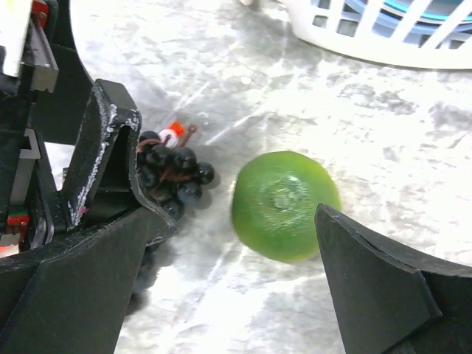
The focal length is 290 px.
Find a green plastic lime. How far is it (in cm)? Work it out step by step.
Position in the image: (281, 187)
Opposite edges: (257, 251), (307, 157)
Apparent size = √((307 - 257)² + (251 - 157)²) = 106 px
Actual size ≈ 6.9 cm
Distance from the camera = focal length · actual size / apparent size = 290 · 6.9 / 106 = 18.9 cm
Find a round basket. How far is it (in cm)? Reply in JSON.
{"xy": [356, 29], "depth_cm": 19.4}
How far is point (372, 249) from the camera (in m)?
0.088
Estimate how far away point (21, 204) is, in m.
0.127
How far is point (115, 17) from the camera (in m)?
0.289
